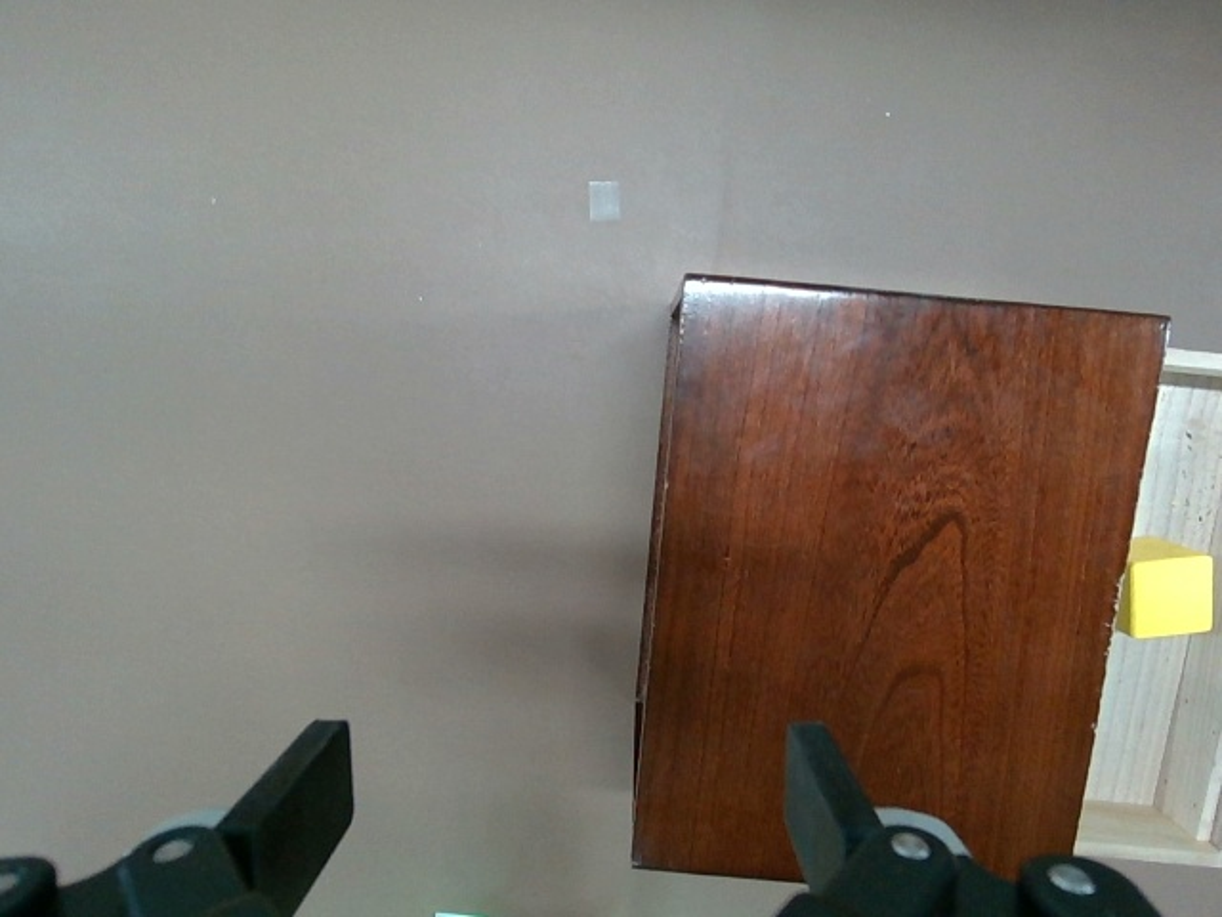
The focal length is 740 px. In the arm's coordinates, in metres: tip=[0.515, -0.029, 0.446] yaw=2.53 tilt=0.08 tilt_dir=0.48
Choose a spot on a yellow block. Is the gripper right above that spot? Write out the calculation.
Yellow block: pixel (1169, 577)
Spot straight below the gripper: (625, 453)
Error right in the image ≈ 0.333 m
Error up in the image ≈ -0.056 m
Image right, in the arm's axes = (cos(yaw), sin(yaw)) = (cos(2.53), sin(2.53)) = (-0.819, 0.574)
Image up, in the arm's axes = (-sin(yaw), cos(yaw)) = (-0.574, -0.819)
Move = error right × image right + error up × image up = 0.333 × (-0.819, 0.574) + (-0.056) × (-0.574, -0.819) = (-0.241, 0.237) m
Target = tip + move = (0.515, -0.029) + (-0.241, 0.237) = (0.274, 0.208) m
Distance to move = √((-0.241)² + 0.237²) = 0.338 m
Lined up (within 0.02 m)? 0.338 ≥ 0.02, so no
